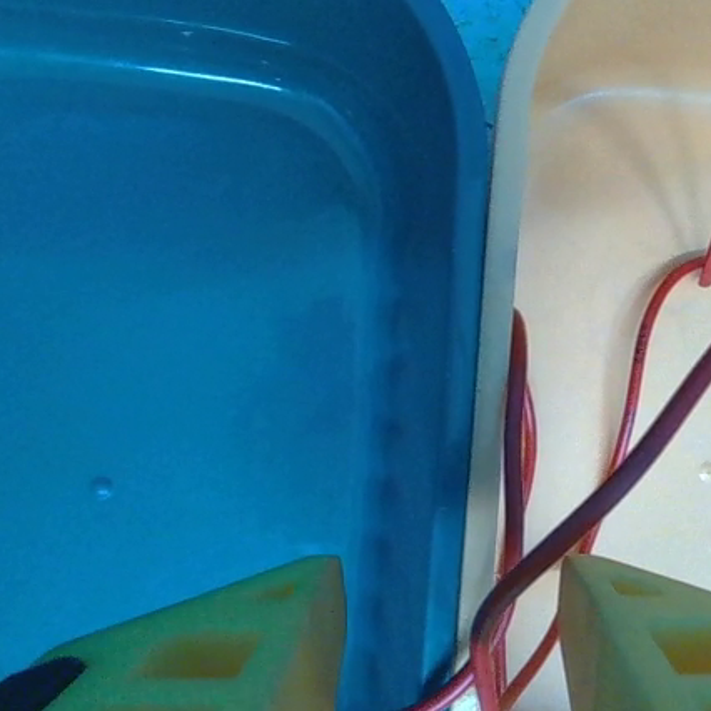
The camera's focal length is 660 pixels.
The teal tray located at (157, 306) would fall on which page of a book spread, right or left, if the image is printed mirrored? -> Right
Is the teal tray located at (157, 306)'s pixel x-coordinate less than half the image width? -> Yes
